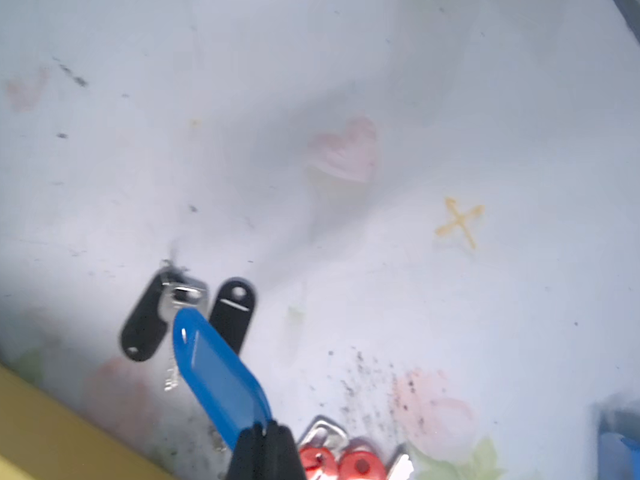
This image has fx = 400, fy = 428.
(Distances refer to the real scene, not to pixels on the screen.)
direct distance pixel column 205, row 91–pixel column 387, row 235: 127 mm
pixel column 493, row 250 camera depth: 224 mm
line length pixel column 533, row 277 to pixel column 62, row 55: 289 mm
pixel column 387, row 235 distance to camera: 221 mm
camera range to pixel column 428, row 355: 218 mm
